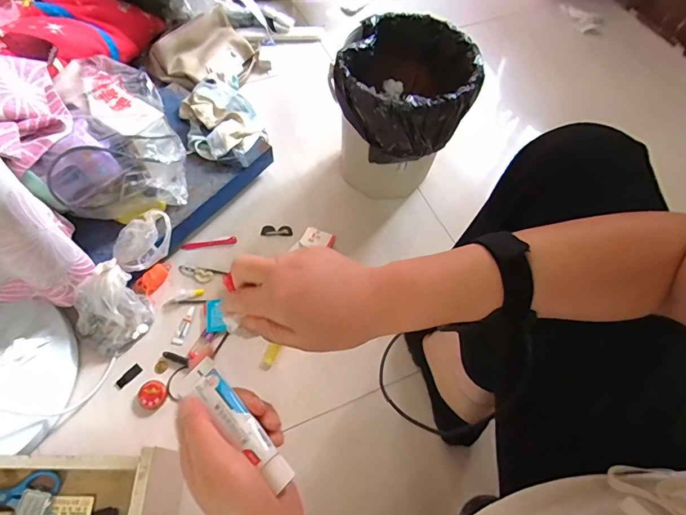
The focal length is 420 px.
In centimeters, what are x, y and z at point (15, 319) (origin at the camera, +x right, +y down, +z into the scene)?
(-53.4, 10.0, 64.6)

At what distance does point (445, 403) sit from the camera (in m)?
0.646

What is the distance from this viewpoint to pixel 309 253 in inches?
12.95

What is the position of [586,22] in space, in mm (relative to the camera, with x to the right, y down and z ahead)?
(634, -617, 1140)

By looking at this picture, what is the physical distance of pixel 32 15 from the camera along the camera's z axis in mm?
727

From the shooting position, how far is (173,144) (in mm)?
713

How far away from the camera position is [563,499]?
35.3 cm

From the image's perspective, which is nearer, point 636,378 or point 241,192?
point 636,378

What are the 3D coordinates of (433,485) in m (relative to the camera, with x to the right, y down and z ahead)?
(0.135, 0.348, 0.650)

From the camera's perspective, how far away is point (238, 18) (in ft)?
3.597

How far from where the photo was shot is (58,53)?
2.345 feet

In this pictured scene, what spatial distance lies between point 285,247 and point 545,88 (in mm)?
902

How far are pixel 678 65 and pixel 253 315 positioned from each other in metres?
1.151

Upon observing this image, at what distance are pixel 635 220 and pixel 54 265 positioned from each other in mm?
677

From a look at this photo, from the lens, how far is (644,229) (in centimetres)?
30.4

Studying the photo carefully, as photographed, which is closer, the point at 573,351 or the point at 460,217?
the point at 573,351

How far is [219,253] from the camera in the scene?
2.621ft

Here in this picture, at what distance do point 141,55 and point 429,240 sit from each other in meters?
0.809

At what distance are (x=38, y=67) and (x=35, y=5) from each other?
186mm

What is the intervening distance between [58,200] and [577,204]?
700mm

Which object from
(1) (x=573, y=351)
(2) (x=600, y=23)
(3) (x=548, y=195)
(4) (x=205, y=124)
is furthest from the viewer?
(2) (x=600, y=23)

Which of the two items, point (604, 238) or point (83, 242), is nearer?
point (604, 238)

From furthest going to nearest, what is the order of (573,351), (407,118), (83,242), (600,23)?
(600,23), (83,242), (407,118), (573,351)
